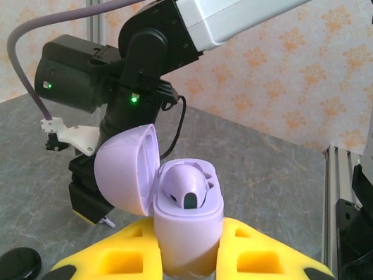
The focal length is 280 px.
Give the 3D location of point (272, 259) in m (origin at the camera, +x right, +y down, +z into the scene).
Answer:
(0.021, 0.029, 0.068)

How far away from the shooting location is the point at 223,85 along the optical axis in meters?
0.742

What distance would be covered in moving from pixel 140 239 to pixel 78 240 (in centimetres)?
34.1

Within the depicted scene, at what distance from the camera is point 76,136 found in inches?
13.11

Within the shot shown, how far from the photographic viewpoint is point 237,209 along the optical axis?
1.525 feet

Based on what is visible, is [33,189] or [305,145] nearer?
[33,189]

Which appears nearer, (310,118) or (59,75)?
(59,75)

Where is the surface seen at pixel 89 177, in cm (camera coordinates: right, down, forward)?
(-10.7, 4.1, 30.5)

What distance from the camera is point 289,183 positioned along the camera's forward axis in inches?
21.49

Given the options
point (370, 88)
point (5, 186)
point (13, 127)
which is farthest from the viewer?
point (370, 88)

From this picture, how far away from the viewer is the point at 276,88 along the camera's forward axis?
2.264 ft

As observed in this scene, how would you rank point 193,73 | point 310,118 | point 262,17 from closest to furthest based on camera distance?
1. point 262,17
2. point 310,118
3. point 193,73

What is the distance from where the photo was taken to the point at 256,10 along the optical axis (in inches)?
9.04

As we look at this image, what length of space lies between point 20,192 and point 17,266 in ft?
0.461

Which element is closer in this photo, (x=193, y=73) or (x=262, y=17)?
(x=262, y=17)

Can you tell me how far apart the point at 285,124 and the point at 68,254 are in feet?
1.912

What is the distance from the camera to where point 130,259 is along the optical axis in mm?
70

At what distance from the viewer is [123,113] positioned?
0.283 meters

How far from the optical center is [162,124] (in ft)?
2.125

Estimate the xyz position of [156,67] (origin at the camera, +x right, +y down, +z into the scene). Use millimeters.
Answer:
(-26, -64, 241)

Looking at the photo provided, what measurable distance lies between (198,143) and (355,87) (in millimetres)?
376

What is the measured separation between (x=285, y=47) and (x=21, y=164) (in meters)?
0.598

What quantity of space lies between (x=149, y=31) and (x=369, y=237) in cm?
40.2
